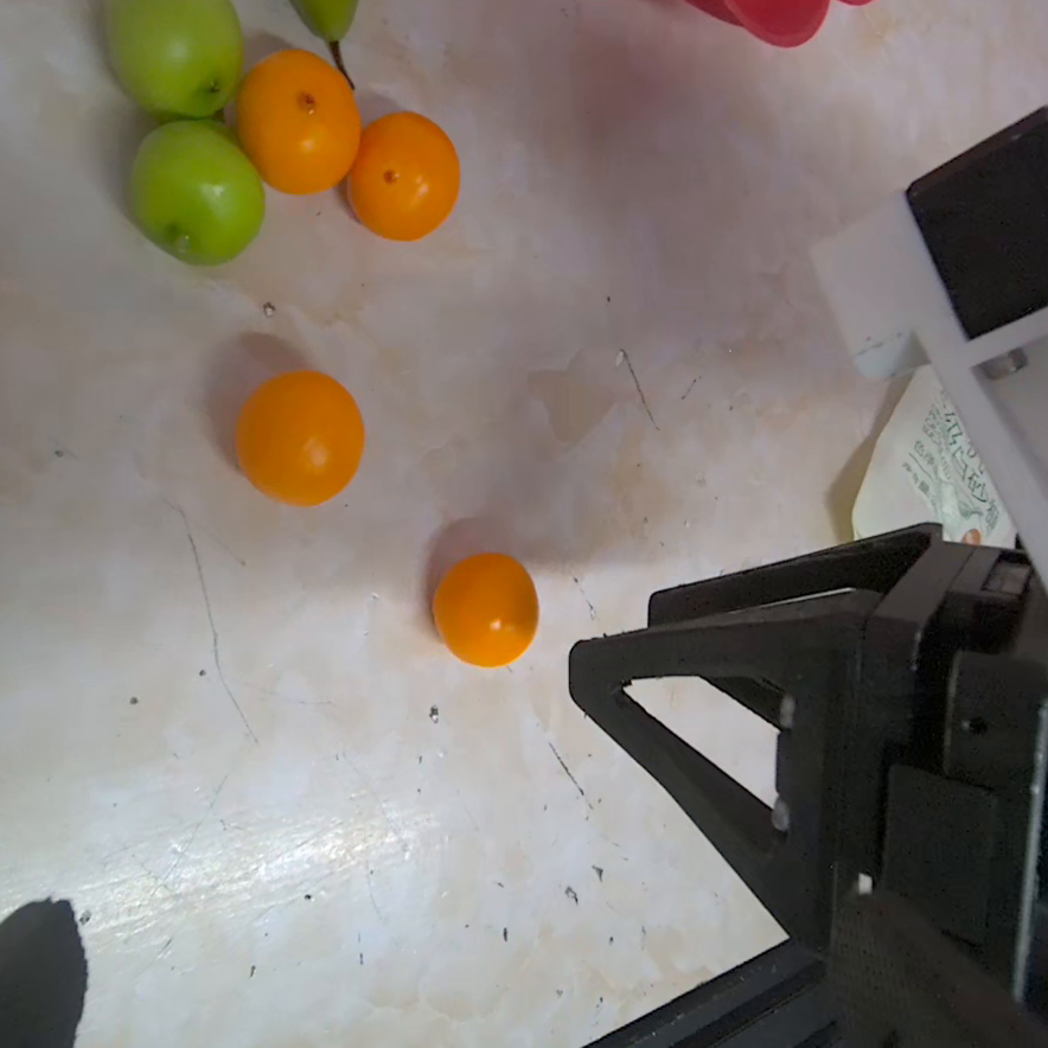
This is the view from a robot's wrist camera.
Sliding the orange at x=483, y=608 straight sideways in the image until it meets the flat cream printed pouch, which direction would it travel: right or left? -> right
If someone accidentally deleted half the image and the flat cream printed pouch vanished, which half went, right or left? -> right
